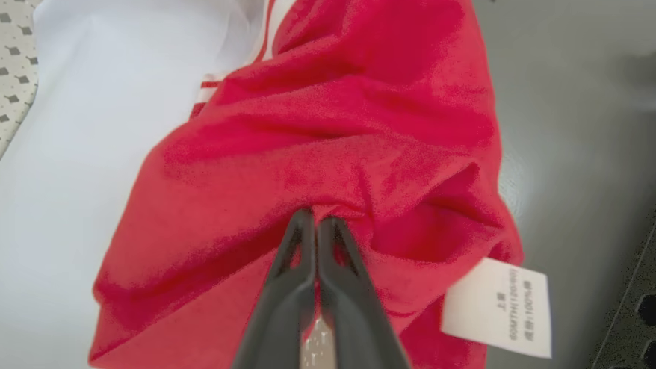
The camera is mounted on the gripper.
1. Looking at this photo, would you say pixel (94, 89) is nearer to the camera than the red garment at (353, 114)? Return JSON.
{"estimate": false}
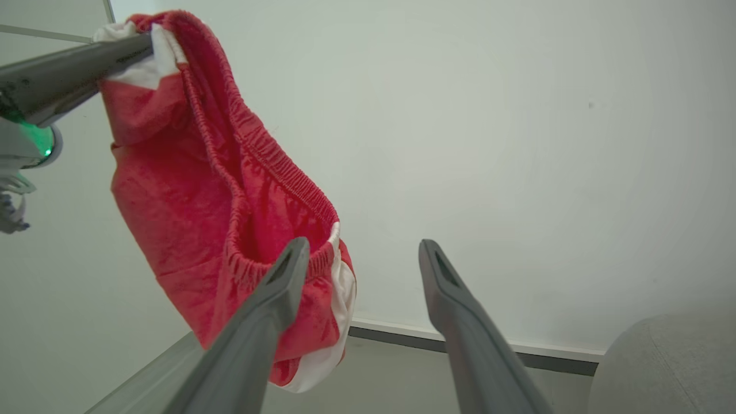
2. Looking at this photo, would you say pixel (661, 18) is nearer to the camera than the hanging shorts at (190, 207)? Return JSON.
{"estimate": false}
